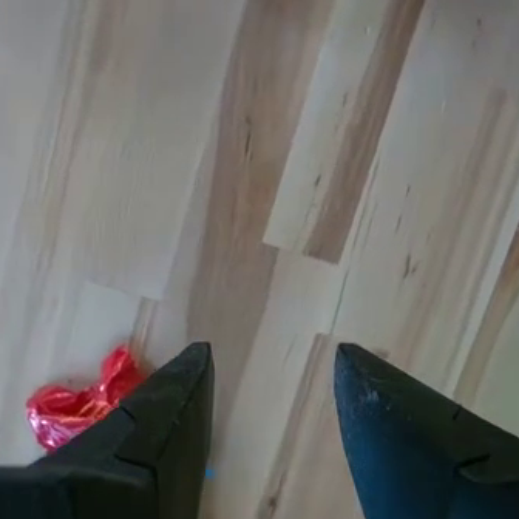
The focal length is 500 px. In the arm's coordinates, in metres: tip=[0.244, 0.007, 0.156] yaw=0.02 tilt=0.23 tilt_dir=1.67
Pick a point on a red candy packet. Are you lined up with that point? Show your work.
Red candy packet: at (79, 408)
Going straight down, the gripper lands at: (258, 281)
Error right in the picture ≈ -0.098 m
Error up in the picture ≈ -0.069 m
Picture right, in the arm's axes = (cos(yaw), sin(yaw)) = (cos(0.02), sin(0.02)) = (1.000, 0.020)
Picture up, in the arm's axes = (-sin(yaw), cos(yaw)) = (-0.020, 1.000)
Move = error right × picture right + error up × picture up = -0.098 × (1.000, 0.020) + (-0.069) × (-0.020, 1.000) = (-0.097, -0.071) m
Goal = tip + move = (0.244, 0.007) + (-0.097, -0.071) = (0.147, -0.064) m
Length of the move = √((-0.097)² + (-0.071)²) = 0.120 m
Lined up (within 0.02 m)? 0.120 ≥ 0.02, so no
